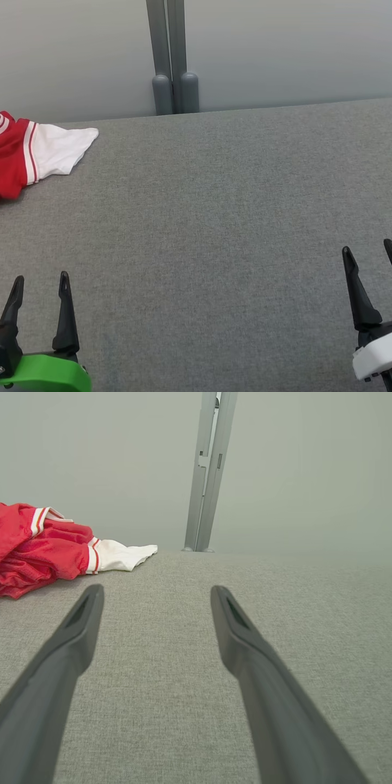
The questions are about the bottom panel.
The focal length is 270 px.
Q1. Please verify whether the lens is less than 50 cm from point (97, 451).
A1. Nope.

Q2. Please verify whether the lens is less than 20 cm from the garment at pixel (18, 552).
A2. Nope.

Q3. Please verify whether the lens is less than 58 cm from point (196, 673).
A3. Yep.

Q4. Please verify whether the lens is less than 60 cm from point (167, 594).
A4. Yep.

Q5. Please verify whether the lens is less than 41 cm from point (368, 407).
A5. Nope.

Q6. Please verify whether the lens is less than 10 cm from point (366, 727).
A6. Nope.

